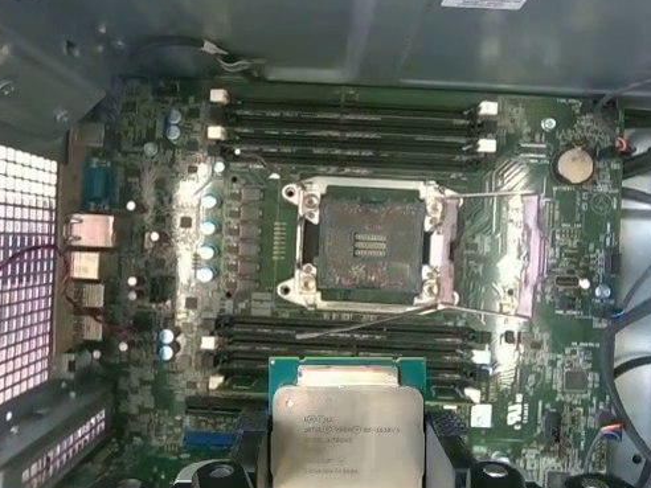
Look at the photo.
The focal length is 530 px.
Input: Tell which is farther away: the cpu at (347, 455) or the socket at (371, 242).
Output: The socket
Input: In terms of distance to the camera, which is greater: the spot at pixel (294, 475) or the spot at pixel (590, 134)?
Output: The spot at pixel (590, 134)
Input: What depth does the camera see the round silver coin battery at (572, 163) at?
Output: 297 mm
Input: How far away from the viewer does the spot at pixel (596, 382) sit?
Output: 305 mm
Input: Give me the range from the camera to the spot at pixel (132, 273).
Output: 301 mm
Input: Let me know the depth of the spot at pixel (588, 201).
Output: 303 mm
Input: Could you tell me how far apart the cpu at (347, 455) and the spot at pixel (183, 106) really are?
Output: 227 mm
